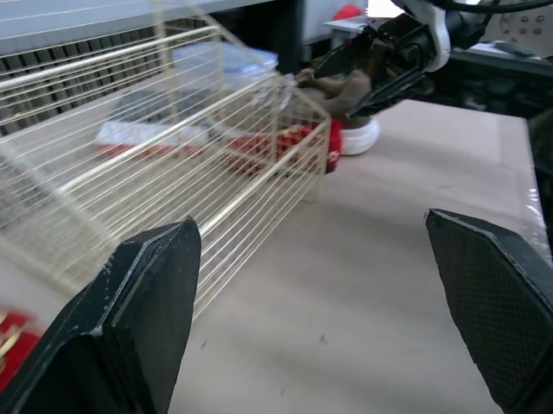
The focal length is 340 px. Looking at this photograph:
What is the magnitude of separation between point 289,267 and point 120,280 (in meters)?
0.274

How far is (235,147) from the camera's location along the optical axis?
0.467 meters

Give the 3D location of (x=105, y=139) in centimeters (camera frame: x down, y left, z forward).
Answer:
(-9.3, 25.4, 49.3)

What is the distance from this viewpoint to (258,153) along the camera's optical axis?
445 millimetres

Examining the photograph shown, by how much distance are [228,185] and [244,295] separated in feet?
0.577

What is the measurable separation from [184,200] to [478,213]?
352mm

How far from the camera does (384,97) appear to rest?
0.307 m

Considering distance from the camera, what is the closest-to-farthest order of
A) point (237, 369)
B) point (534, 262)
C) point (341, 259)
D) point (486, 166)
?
point (534, 262), point (237, 369), point (341, 259), point (486, 166)

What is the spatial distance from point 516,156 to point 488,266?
55.2 cm

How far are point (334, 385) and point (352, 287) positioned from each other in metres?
0.094

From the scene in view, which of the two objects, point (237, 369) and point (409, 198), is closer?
point (237, 369)

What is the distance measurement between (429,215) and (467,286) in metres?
0.026

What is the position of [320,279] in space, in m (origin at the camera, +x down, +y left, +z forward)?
(0.072, -0.038, 0.318)

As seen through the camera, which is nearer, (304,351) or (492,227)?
(492,227)

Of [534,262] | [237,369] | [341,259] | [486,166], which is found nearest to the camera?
[534,262]

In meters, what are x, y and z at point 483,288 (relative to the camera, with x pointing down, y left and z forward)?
(0.019, -0.044, 0.073)

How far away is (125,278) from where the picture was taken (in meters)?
0.064

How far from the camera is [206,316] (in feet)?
0.930

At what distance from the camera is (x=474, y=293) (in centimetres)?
7.7

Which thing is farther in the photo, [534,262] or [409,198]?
[409,198]

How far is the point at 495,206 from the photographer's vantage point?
0.415m

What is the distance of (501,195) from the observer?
0.434 meters

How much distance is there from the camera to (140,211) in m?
0.383
